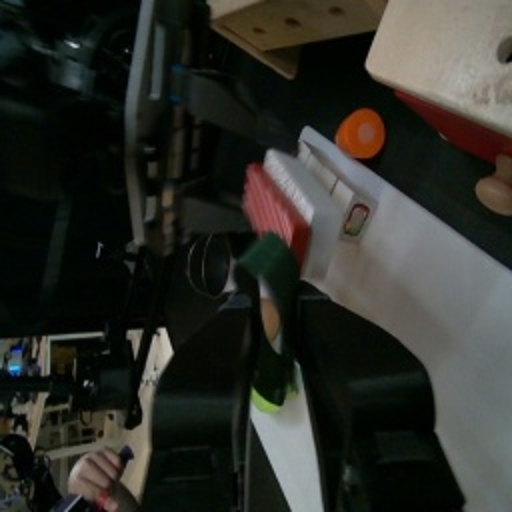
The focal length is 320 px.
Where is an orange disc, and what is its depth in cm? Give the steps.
Location: (361, 135)
Edge pixels: (346, 118), (379, 151)
Span in pixels = sqrt((379 - 346)**2 + (151 - 118)**2) = 47 px
Real span ~ 4.1 cm
Depth = focal length * real span / span in pixels = 320 * 4.1 / 47 = 27.9 cm
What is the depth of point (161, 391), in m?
0.07
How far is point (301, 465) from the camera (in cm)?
32.7
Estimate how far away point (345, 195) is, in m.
0.28
